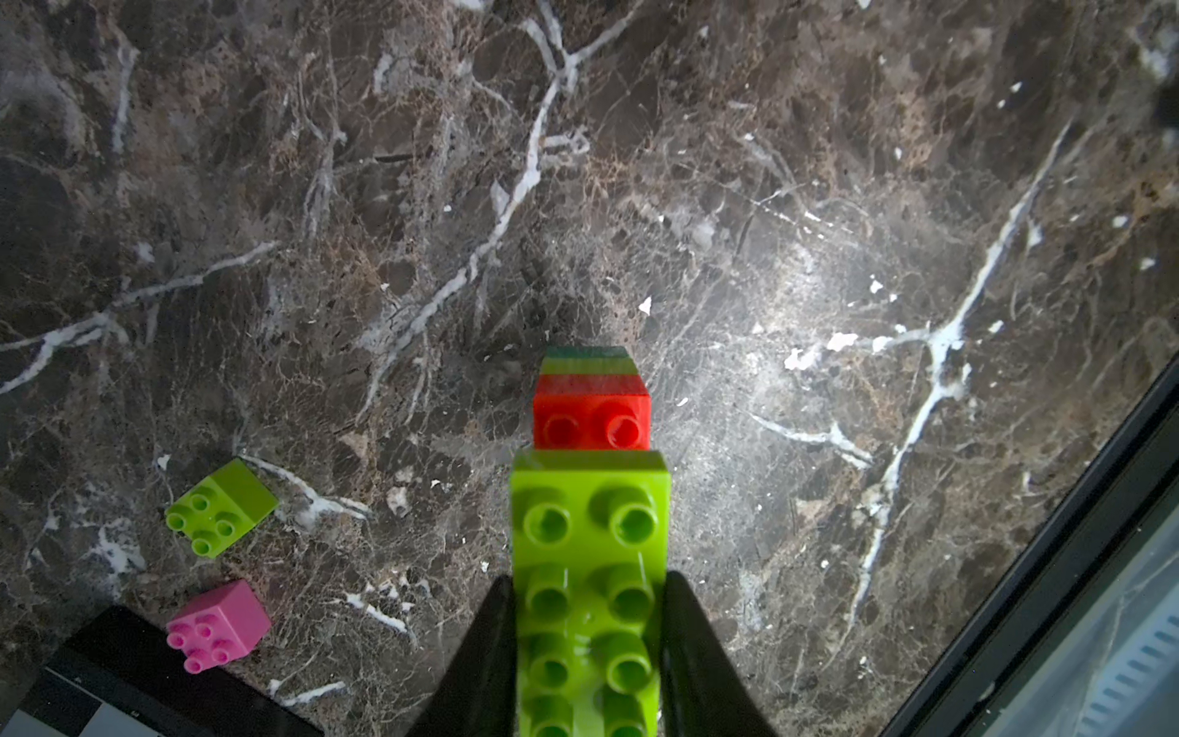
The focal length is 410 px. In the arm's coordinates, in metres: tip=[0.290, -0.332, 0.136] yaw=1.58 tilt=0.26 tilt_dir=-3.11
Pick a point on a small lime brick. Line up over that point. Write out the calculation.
Small lime brick: at (227, 502)
Where the gripper would land: (579, 591)
Gap right in the image ≈ -0.172 m
Gap up in the image ≈ -0.036 m (measured in the arm's xy plane; from this camera angle, the point appears above the landing spot)
Image right, in the arm's axes = (cos(yaw), sin(yaw)) = (cos(1.58), sin(1.58)) = (-0.009, 1.000)
Image up, in the arm's axes = (-sin(yaw), cos(yaw)) = (-1.000, -0.009)
Move = gap right * image right + gap up * image up = -0.172 * (-0.009, 1.000) + (-0.036) * (-1.000, -0.009) = (0.038, -0.172) m
Target = tip + move = (0.290, -0.332) + (0.038, -0.172) = (0.328, -0.504) m
Distance to move = sqrt(0.038^2 + (-0.172)^2) = 0.176 m
Already lined up (within 0.02 m)? 0.176 >= 0.02, so no
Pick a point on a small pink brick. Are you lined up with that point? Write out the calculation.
Small pink brick: at (218, 627)
Where the gripper would land: (579, 591)
Gap right in the image ≈ -0.190 m
Gap up in the image ≈ -0.104 m
Image right, in the arm's axes = (cos(yaw), sin(yaw)) = (cos(1.58), sin(1.58)) = (-0.009, 1.000)
Image up, in the arm's axes = (-sin(yaw), cos(yaw)) = (-1.000, -0.009)
Move = gap right * image right + gap up * image up = -0.190 * (-0.009, 1.000) + (-0.104) * (-1.000, -0.009) = (0.106, -0.189) m
Target = tip + move = (0.290, -0.332) + (0.106, -0.189) = (0.396, -0.521) m
Distance to move = sqrt(0.106^2 + (-0.189)^2) = 0.217 m
Lined up (within 0.02 m)? 0.217 >= 0.02, so no
